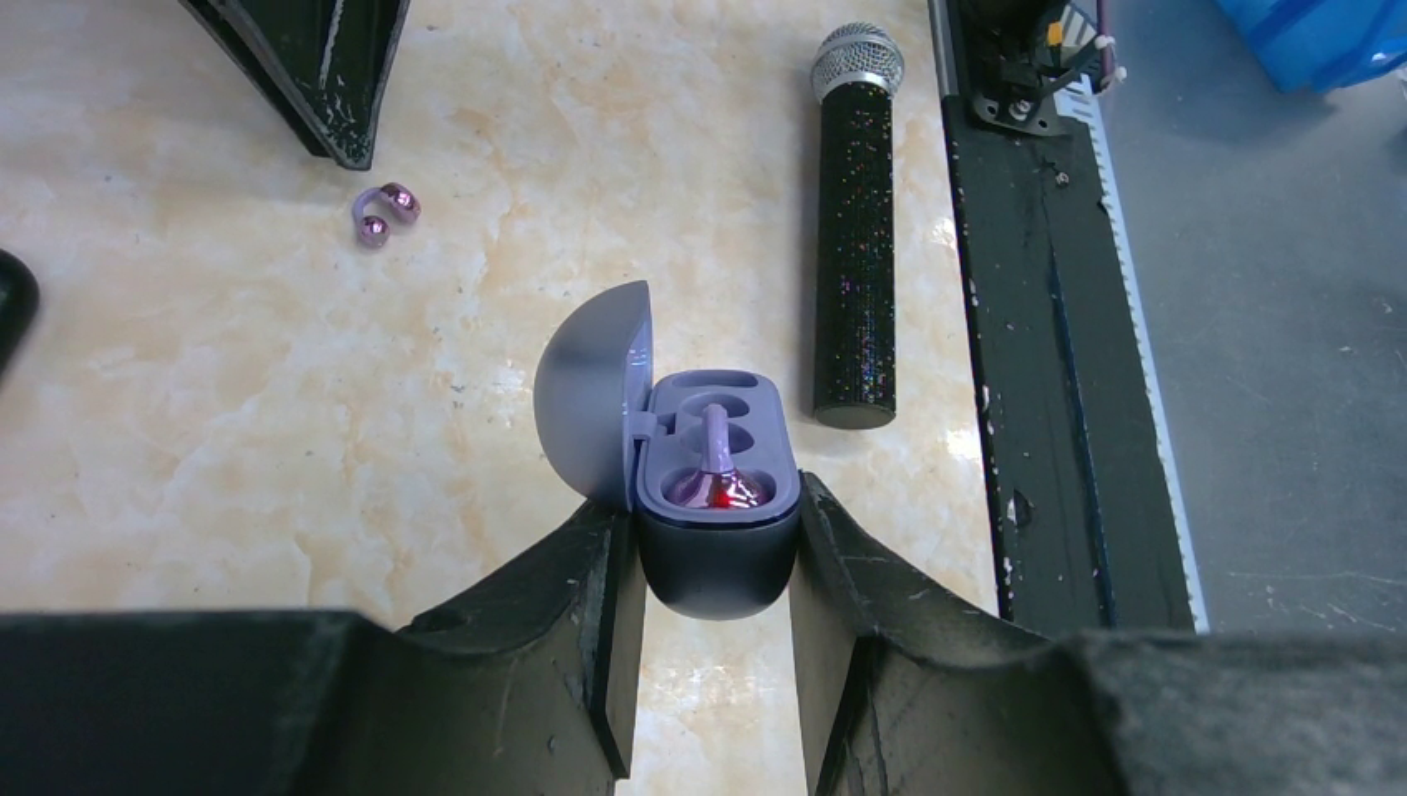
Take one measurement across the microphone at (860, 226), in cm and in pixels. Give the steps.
Actual span ≈ 3.8 cm
Endpoints: (818, 226), (893, 226)
Apparent span = 893 - 818 = 75 px
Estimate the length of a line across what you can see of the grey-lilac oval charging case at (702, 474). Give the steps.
Actual span ≈ 6.0 cm
Endpoints: (573, 314), (787, 578)
Apparent span = √((787 - 573)² + (578 - 314)²) = 340 px
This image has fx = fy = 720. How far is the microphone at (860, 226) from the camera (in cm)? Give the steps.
Distance from the camera = focal length × actual span / apparent span = 720 × 3.8 / 75 = 36.5 cm
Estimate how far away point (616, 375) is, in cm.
11.2
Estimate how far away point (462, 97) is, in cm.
35.1
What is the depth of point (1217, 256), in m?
0.493
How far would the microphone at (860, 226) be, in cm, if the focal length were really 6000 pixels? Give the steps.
Distance from the camera = focal length × actual span / apparent span = 6000 × 3.8 / 75 = 304.0 cm
